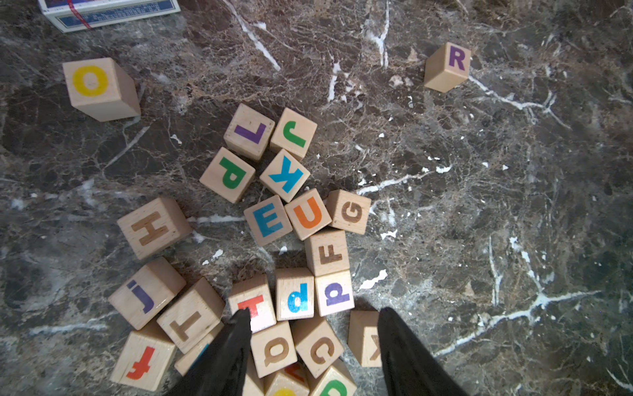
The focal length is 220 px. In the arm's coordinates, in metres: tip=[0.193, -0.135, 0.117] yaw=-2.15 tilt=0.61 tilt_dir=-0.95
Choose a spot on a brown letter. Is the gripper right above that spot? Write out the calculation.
Brown letter: pixel (155, 234)
Spot straight below the gripper: (284, 268)
Offset right in the picture ≈ -0.090 m
Offset up in the picture ≈ 0.028 m
Picture right, in the arm's axes = (cos(yaw), sin(yaw)) = (cos(-2.15), sin(-2.15)) = (-0.547, -0.837)
Picture up, in the arm's axes = (-sin(yaw), cos(yaw)) = (0.837, -0.547)
Move = offset right × picture right + offset up × picture up = -0.090 × (-0.547, -0.837) + 0.028 × (0.837, -0.547) = (0.073, 0.060) m
New position = tip + move = (0.193, -0.135) + (0.073, 0.060) = (0.266, -0.075) m
Length of the move = √(0.073² + 0.060²) = 0.094 m
Lined up (within 0.02 m)? 0.094 ≥ 0.02, so no
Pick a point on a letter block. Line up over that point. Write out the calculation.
Letter block: pixel (102, 89)
Spot straight below the gripper: (284, 268)
Offset right in the picture ≈ -0.127 m
Offset up in the picture ≈ 0.121 m
Picture right, in the arm's axes = (cos(yaw), sin(yaw)) = (cos(-2.15), sin(-2.15)) = (-0.547, -0.837)
Picture up, in the arm's axes = (-sin(yaw), cos(yaw)) = (0.837, -0.547)
Move = offset right × picture right + offset up × picture up = -0.127 × (-0.547, -0.837) + 0.121 × (0.837, -0.547) = (0.171, 0.040) m
New position = tip + move = (0.193, -0.135) + (0.171, 0.040) = (0.364, -0.095) m
Length of the move = √(0.171² + 0.040²) = 0.176 m
Lined up before moving (within 0.02 m)? 0.176 ≥ 0.02, so no
